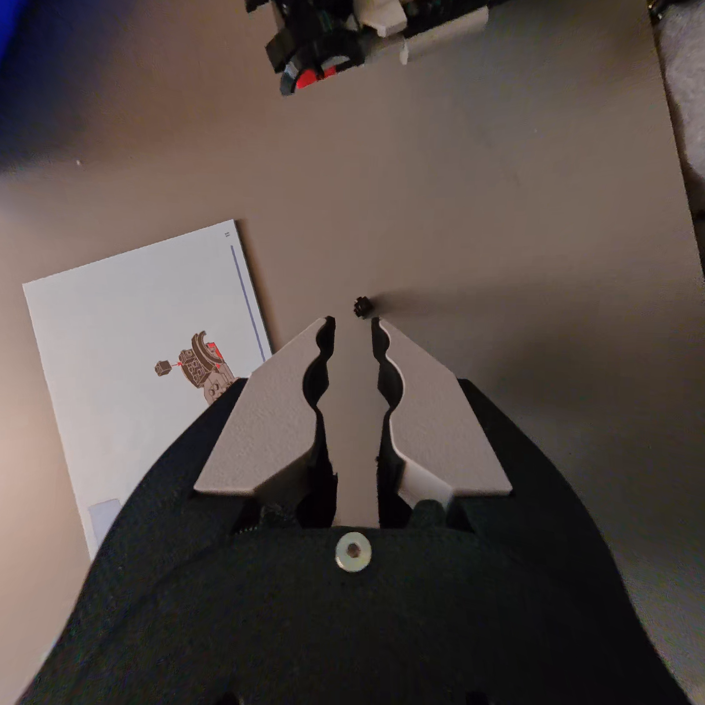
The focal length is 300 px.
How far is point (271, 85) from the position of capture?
170 mm

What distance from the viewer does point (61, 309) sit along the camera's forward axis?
0.552 ft

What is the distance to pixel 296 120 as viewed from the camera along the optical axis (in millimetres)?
169

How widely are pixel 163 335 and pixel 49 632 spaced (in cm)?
17.5

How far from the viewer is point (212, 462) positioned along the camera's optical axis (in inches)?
2.74

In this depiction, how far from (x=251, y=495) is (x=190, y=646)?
0.024 meters

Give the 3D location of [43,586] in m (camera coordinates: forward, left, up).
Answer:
(0.163, 0.171, -0.130)

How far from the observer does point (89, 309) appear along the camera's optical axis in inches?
6.61

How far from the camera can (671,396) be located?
0.158m

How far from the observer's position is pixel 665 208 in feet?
0.531

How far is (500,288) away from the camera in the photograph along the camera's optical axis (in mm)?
163

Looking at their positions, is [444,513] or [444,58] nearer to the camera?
[444,513]

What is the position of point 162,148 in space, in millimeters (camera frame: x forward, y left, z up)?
(171, 110, 118)

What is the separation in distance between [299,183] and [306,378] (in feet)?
0.422

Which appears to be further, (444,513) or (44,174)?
(44,174)

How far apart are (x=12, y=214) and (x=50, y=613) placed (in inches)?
8.88

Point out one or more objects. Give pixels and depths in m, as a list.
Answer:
- open instruction booklet (145, 343): 0.167 m
- grey cloth (683, 95): 0.162 m
- brown table (495, 228): 0.164 m

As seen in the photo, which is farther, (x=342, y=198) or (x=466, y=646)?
(x=342, y=198)
